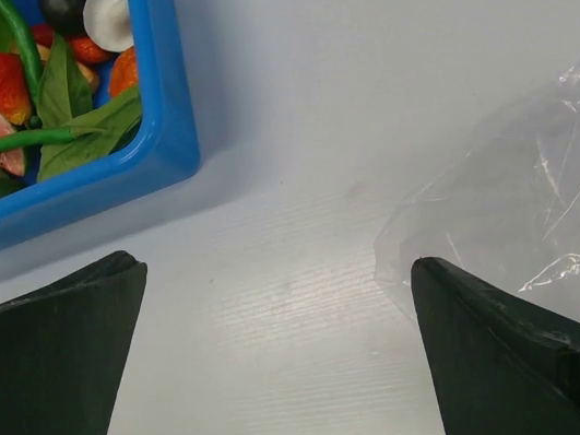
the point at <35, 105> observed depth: 51 centimeters
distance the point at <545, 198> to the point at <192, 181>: 32 centimeters
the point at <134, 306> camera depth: 14 centimeters
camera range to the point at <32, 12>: 54 centimeters
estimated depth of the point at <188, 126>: 47 centimeters
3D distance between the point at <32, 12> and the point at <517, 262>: 58 centimeters
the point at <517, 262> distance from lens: 37 centimeters
